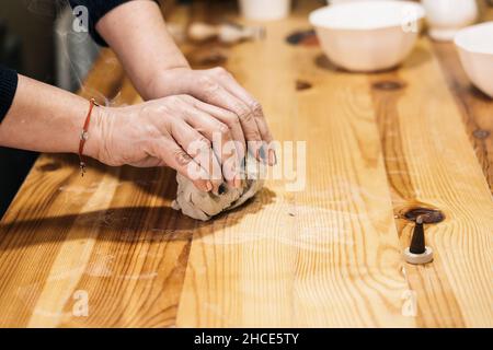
1. From the camera, how far is the lump of clay?
1.24 meters.
2. In this picture, how far from the camera is the red string bracelet?
1.22 meters.
3. For this photo, is the point at (x=174, y=263) or the point at (x=134, y=57) closer to the camera?
The point at (x=174, y=263).
4. Estimate the distance between the camera and the point at (x=483, y=115).
1.48 meters.
5. depth from camera for the point at (x=387, y=161)
1.36 meters.
